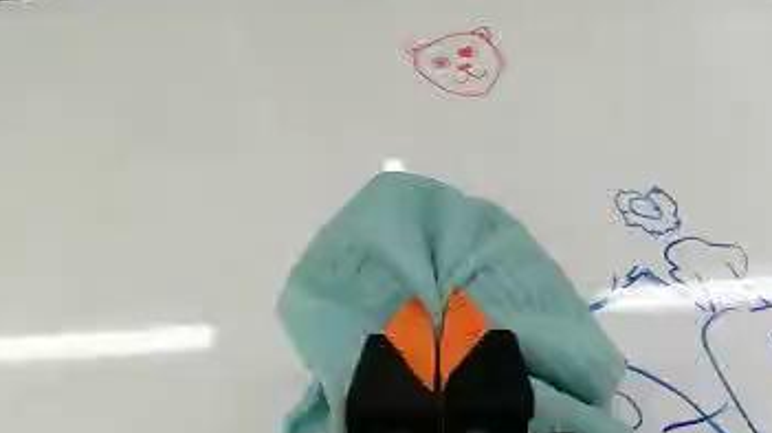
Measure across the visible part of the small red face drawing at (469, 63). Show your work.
Actual size ≈ 7.4 cm
Edges: (419, 74), (503, 56)
Size in pixels = sqrt((503 - 419)^2 + (74 - 56)^2) = 86 px
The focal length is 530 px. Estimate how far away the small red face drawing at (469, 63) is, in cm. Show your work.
Distance = focal length * actual size / size in pixels = 530 * 7.4 / 86 = 45.6 cm
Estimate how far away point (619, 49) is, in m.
0.44
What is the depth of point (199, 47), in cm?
47.7
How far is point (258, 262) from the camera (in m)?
0.34
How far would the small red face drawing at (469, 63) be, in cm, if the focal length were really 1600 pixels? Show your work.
Distance = focal length * actual size / size in pixels = 1600 * 7.4 / 86 = 137.7 cm
